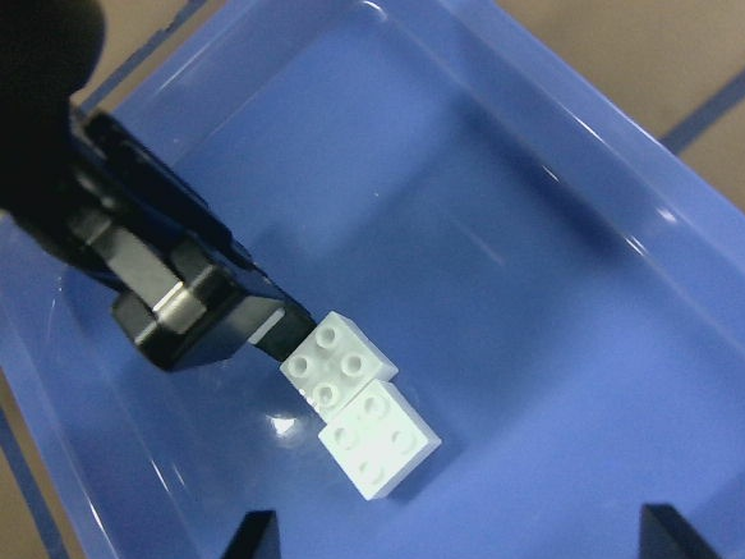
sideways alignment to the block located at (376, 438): Left by 1.0in.
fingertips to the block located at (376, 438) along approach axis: 2.4in.
